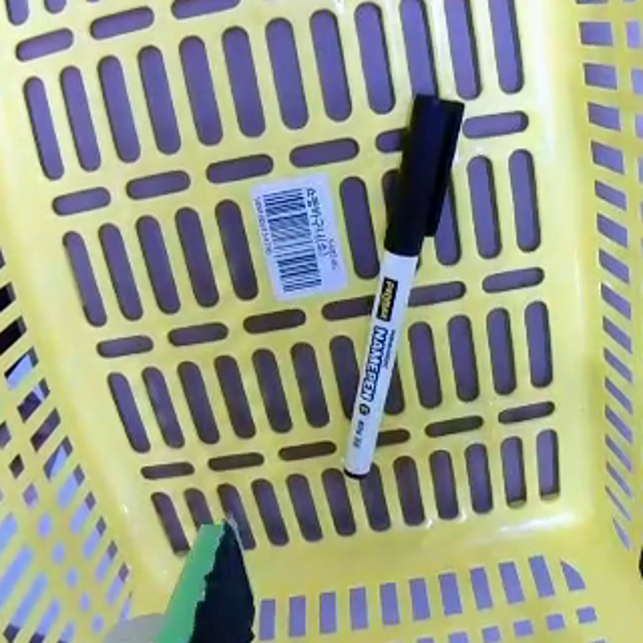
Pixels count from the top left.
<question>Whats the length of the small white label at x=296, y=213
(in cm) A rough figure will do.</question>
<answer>4</answer>
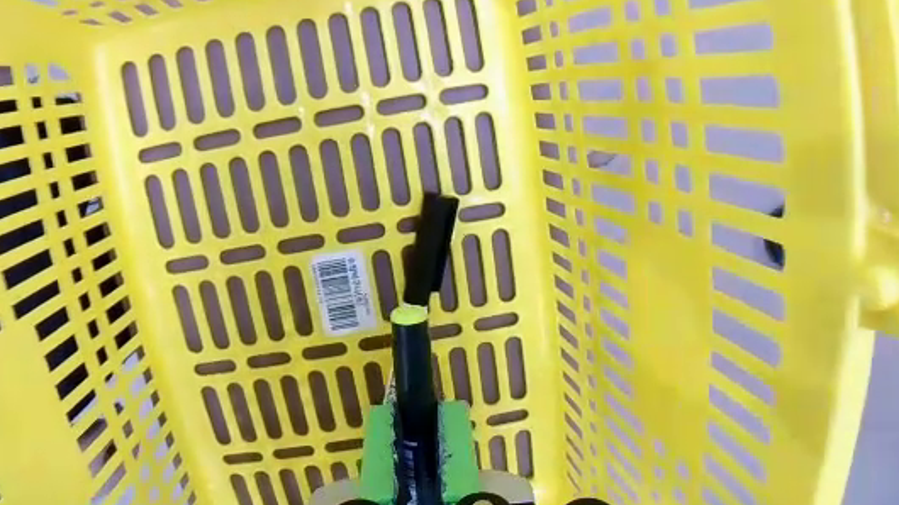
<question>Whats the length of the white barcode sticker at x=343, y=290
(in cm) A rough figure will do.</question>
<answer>4</answer>
